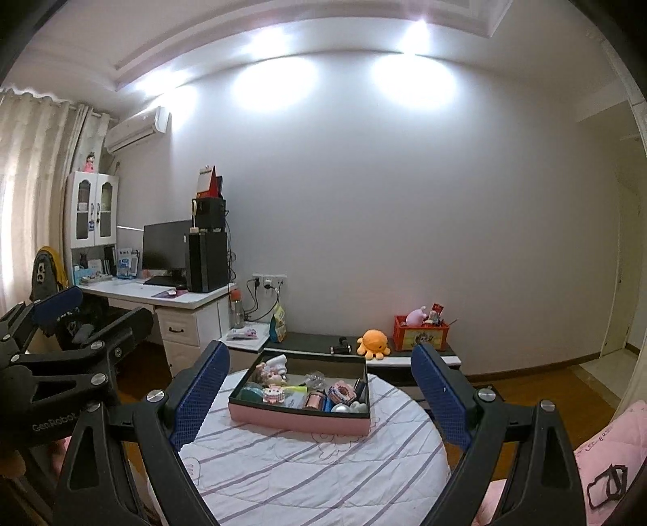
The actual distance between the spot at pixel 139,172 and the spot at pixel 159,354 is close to 170 cm.
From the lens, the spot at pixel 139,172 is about 171 cm away.
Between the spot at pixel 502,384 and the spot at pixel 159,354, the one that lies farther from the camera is the spot at pixel 159,354.
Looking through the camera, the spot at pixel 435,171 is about 140 cm away.
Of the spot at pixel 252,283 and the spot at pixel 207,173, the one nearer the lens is the spot at pixel 207,173.
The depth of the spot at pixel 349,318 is 163 cm.
